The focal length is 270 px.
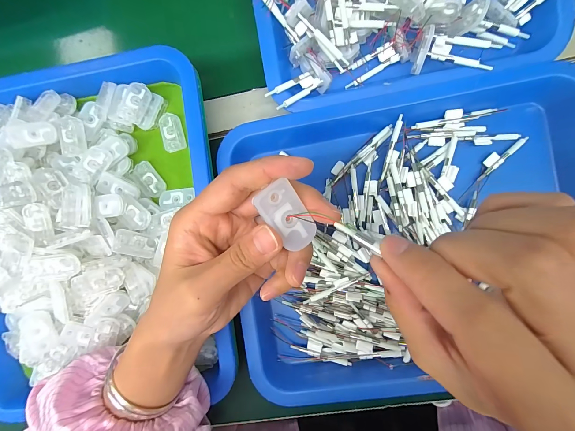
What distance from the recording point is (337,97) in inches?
10.15

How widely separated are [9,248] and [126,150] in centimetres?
12.9

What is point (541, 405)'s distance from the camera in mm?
79

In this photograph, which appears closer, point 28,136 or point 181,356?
point 181,356

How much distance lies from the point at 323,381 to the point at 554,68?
345 mm

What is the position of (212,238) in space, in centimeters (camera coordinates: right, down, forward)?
(-4.3, 1.3, 15.6)

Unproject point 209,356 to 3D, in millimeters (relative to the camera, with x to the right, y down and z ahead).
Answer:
(-75, 136, 265)

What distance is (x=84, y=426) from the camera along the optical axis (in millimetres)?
178

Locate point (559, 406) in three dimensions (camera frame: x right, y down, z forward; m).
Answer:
(0.078, 0.055, 0.078)

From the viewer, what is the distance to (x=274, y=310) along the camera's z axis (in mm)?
282

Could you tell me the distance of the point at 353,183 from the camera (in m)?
0.268

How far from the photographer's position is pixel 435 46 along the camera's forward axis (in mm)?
235

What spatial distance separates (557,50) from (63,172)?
45.4cm

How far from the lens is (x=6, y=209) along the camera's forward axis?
249 millimetres

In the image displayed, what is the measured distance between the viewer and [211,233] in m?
0.153

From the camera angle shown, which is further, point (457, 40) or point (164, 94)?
point (164, 94)

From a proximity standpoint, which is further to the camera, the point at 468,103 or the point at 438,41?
the point at 468,103

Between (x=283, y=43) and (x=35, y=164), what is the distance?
0.872 ft

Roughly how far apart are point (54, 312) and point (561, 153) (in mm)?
476

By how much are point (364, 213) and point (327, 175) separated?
52 millimetres

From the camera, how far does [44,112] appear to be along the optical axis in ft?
0.864
